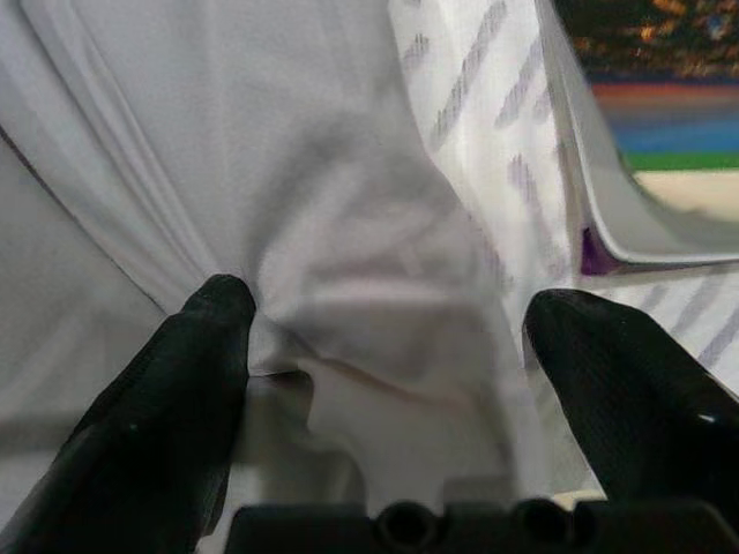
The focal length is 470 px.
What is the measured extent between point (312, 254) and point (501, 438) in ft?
0.168

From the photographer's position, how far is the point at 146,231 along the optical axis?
9.6cm

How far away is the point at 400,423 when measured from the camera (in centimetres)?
9.1

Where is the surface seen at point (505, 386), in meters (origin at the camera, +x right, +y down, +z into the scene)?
(0.027, 0.022, 0.093)

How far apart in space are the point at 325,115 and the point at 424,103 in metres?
0.028

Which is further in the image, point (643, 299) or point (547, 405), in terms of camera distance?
point (643, 299)

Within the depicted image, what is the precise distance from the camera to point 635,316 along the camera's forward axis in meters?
0.078

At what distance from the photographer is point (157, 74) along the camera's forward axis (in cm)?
8.7

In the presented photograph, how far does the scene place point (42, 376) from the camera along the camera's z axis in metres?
0.084

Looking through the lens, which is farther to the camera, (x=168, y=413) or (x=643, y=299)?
(x=643, y=299)

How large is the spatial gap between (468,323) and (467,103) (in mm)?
53

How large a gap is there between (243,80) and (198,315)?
43 millimetres

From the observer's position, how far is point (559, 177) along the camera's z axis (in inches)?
4.22

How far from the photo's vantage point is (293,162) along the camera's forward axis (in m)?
0.088

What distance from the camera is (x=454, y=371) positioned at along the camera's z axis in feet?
0.305

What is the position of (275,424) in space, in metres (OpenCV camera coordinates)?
(-0.018, 0.029, 0.090)

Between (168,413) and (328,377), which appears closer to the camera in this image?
(168,413)

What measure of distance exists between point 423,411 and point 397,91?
0.214 ft

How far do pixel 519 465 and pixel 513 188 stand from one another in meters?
0.060

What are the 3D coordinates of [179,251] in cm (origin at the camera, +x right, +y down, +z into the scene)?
(-3.9, -0.5, 9.7)

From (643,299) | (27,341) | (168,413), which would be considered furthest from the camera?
(643,299)

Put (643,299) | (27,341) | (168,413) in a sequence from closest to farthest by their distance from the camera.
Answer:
(168,413) → (27,341) → (643,299)

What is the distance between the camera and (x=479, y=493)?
0.088 metres
